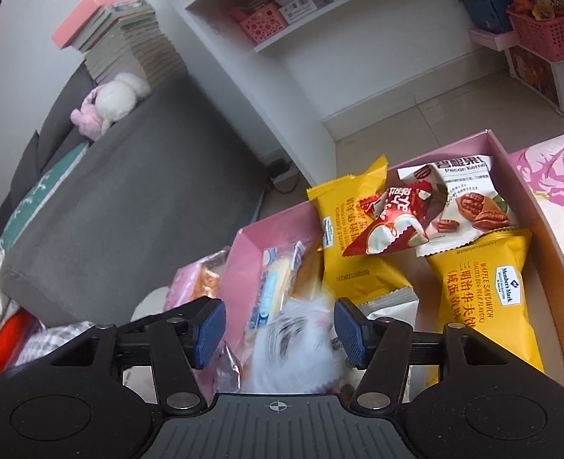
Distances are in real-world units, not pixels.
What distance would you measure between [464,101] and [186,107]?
2.766 feet

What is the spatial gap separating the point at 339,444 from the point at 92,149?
711 millimetres

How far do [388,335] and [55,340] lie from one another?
50.7 centimetres

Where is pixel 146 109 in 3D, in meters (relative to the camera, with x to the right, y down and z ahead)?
(-0.333, -0.294, 0.710)

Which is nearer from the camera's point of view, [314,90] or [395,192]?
[395,192]

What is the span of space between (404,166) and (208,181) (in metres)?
0.678

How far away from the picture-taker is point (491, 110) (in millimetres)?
746

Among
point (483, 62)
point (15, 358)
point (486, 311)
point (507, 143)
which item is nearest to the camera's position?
point (486, 311)

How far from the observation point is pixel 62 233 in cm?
45.9

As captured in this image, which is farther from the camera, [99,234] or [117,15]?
[117,15]

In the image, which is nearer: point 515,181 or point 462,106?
point 515,181

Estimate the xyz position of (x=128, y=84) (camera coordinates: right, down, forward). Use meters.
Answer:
(-0.379, -0.357, 0.682)

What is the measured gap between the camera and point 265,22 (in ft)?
2.406

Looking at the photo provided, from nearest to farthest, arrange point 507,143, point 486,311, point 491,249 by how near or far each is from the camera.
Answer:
point 486,311 < point 491,249 < point 507,143

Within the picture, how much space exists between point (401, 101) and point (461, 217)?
3.145 feet

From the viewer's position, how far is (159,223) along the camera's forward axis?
66.0 cm

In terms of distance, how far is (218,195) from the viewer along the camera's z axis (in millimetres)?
862

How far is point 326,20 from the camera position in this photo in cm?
84.4

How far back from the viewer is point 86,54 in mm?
711

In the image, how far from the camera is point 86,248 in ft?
1.625

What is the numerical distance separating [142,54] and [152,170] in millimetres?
367

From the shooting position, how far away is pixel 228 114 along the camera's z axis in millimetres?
1047

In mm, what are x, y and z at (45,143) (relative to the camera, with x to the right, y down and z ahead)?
(-869, -316, 935)
